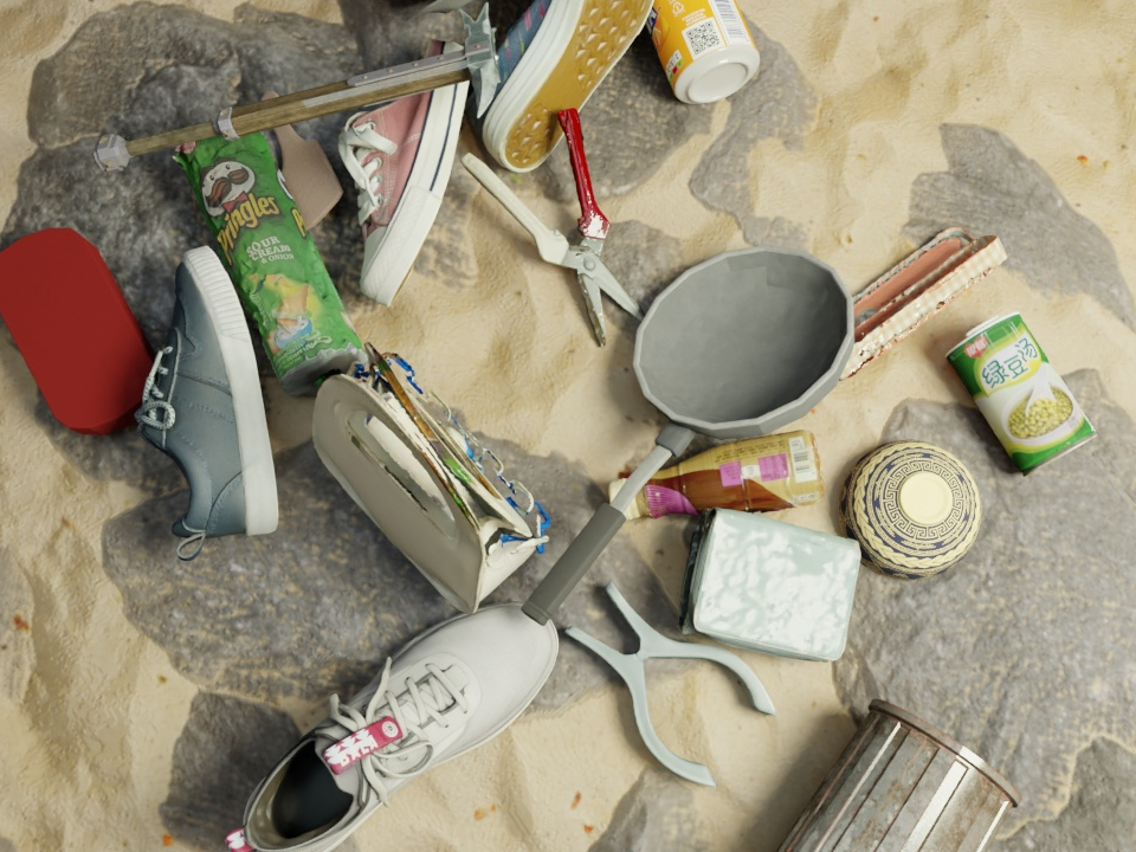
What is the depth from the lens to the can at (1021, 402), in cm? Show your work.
Edges: (979, 324), (1063, 454)
Actual span across the view ≈ 12.5 cm
Span in the image = √((1063 - 979)² + (454 - 324)²) = 155 px
Focal length ≈ 1090 px
Distance from the camera = focal length × actual span / span in the image = 1090 × 12.5 / 155 = 87.9 cm
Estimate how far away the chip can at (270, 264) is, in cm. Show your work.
Edges: (198, 141), (315, 392)
Actual span across the view ≈ 22.2 cm
Span in the image = √((315 - 198)² + (392 - 141)²) = 277 px
Distance from the camera = focal length × actual span / span in the image = 1090 × 22.2 / 277 = 87.4 cm
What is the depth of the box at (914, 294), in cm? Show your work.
Edges: (841, 375), (1005, 251)
Actual span across the view ≈ 16.9 cm
Span in the image = √((1005 - 841)² + (375 - 251)²) = 206 px
Distance from the camera = focal length × actual span / span in the image = 1090 × 16.9 / 206 = 89.4 cm
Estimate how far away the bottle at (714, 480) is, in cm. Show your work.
Edges: (626, 514), (823, 479)
Actual span across the view ≈ 15.6 cm
Span in the image = √((823 - 626)² + (514 - 479)²) = 200 px
Distance from the camera = focal length × actual span / span in the image = 1090 × 15.6 / 200 = 85.0 cm
